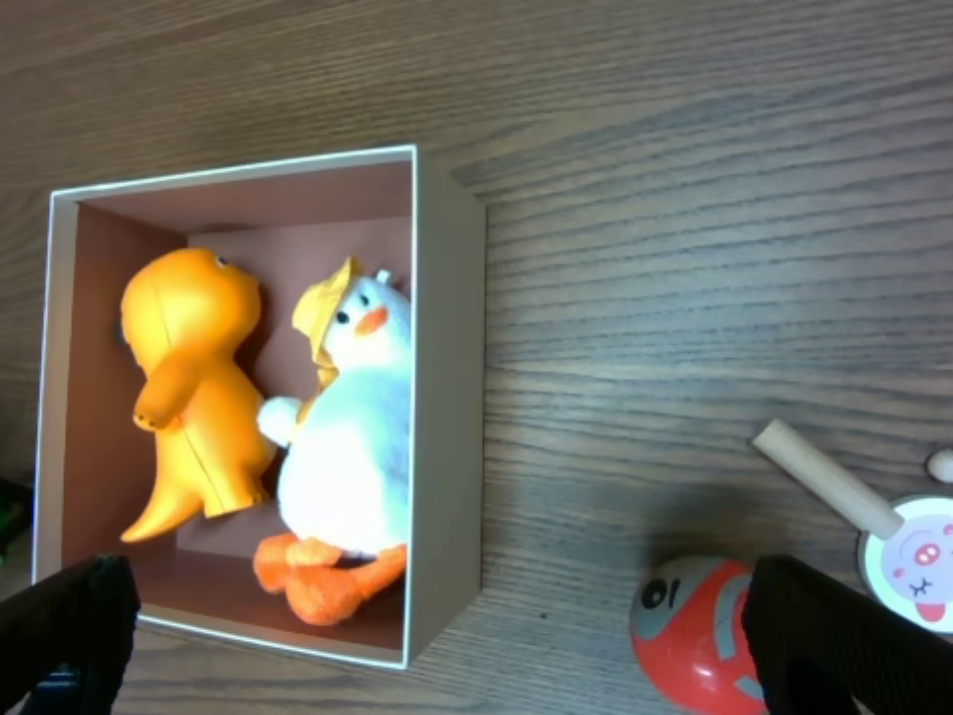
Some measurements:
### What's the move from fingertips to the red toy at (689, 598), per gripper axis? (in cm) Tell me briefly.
Looks like 9.3 centimetres right, 10.5 centimetres down and 10.3 centimetres forward.

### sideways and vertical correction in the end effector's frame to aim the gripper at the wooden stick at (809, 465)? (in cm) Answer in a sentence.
The alignment correction needed for the wooden stick at (809, 465) in the gripper's frame is 14.7 centimetres right and 7.3 centimetres down.

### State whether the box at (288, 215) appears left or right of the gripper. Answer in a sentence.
That's left.

